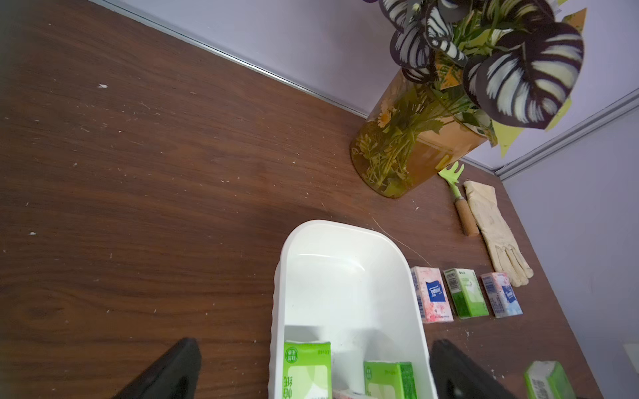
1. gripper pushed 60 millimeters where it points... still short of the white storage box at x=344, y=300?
yes
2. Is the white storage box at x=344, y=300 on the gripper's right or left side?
right
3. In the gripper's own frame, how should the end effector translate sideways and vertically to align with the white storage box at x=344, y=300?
32 millimeters right, 133 millimeters down
